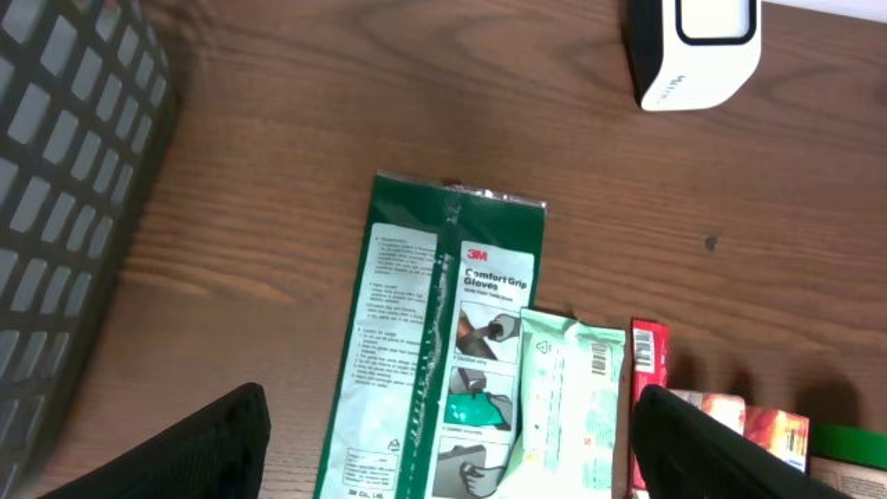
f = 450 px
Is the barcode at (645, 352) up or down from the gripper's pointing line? down
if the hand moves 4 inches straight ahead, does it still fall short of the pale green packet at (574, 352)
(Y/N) Y
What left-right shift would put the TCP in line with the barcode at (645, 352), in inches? 6.1 inches to the right
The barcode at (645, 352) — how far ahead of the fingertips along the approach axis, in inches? 8.2 inches
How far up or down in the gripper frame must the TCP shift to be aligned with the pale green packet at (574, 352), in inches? 5.5 inches down
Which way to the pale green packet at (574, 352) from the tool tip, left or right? right
